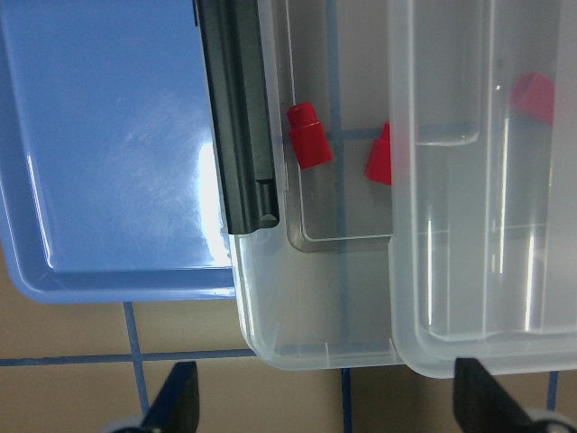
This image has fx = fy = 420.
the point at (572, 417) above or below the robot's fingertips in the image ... below
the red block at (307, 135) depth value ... 14.8in
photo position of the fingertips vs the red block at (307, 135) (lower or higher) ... lower
